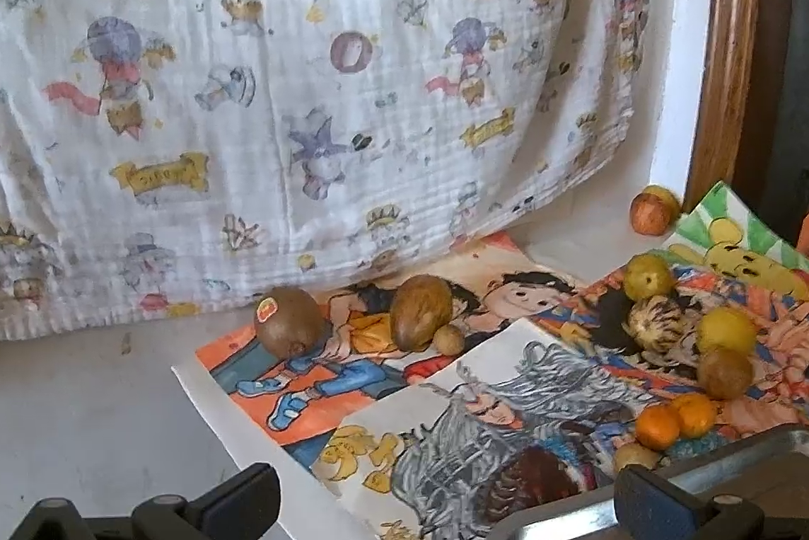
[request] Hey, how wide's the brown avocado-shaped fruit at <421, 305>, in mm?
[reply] 53 mm
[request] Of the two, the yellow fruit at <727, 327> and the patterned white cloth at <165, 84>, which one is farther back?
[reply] the yellow fruit
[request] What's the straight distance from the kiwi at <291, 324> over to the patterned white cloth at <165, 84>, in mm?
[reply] 208 mm
